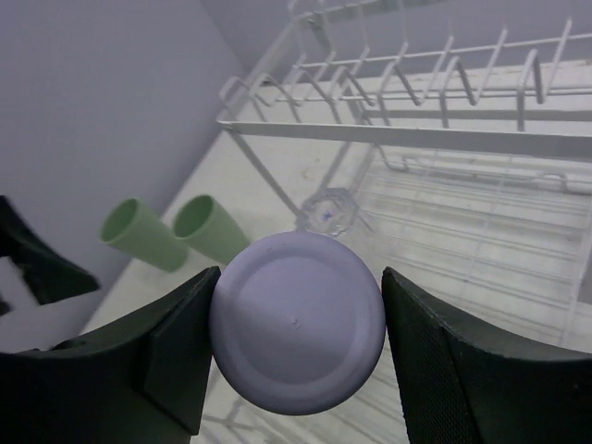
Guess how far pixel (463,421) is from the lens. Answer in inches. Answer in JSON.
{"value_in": 2.8}
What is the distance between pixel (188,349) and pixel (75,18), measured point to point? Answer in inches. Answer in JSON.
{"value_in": 29.0}
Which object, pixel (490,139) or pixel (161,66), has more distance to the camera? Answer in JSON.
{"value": "pixel (161,66)"}
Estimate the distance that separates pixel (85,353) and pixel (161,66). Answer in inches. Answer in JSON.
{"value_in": 31.9}
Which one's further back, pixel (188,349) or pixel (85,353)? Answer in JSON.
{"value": "pixel (188,349)"}
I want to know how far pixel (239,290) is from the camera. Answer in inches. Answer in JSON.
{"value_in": 4.8}
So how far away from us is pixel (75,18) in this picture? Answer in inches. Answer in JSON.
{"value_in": 24.2}
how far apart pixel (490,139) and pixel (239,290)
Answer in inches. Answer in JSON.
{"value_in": 6.4}
